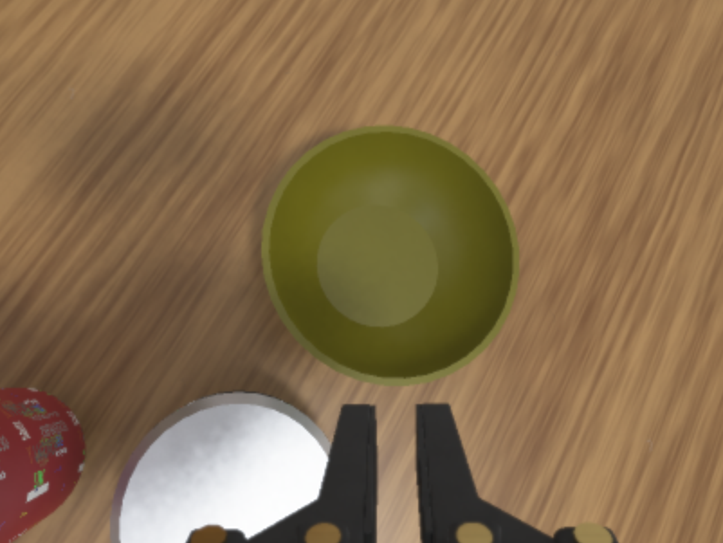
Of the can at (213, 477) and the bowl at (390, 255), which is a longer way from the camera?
the bowl
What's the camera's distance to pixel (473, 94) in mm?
304 mm
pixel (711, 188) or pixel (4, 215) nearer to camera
pixel (4, 215)
